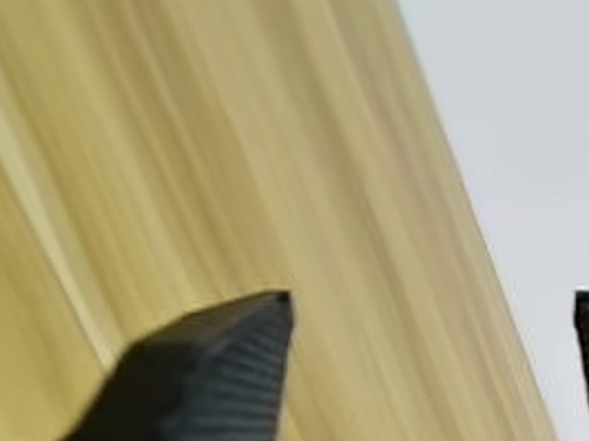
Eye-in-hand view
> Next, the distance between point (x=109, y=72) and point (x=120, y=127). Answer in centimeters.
Around 2.2 centimeters
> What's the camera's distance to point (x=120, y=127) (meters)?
Around 0.269 meters
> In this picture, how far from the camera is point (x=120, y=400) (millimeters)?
Around 71 millimeters
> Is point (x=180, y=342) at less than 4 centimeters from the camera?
No
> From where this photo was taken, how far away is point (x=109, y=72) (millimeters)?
Around 272 millimeters
